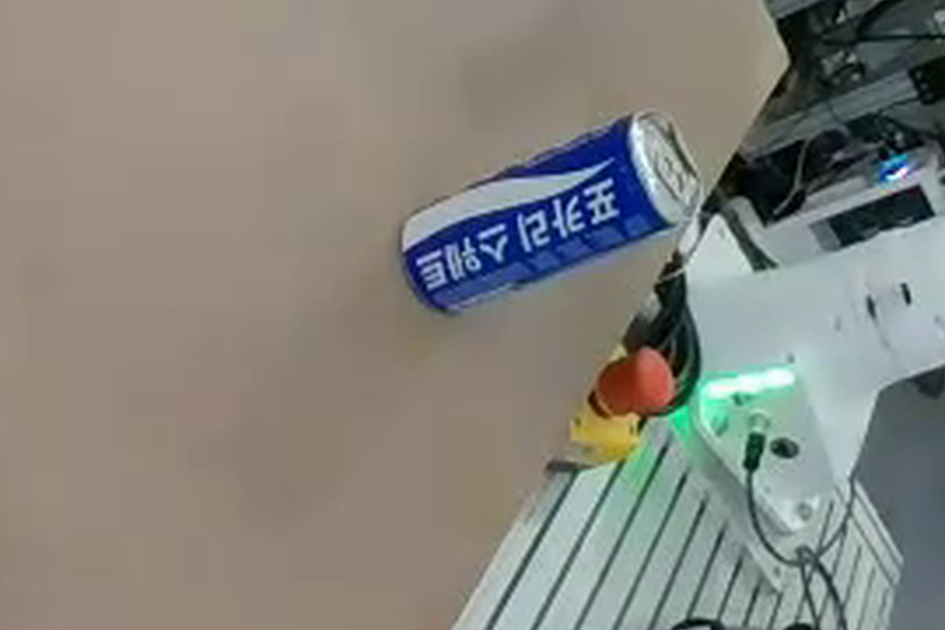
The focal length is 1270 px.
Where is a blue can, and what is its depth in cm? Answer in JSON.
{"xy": [617, 187], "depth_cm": 52.5}
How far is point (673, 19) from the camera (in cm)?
102.4
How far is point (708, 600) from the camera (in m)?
0.96
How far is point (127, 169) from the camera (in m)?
0.47
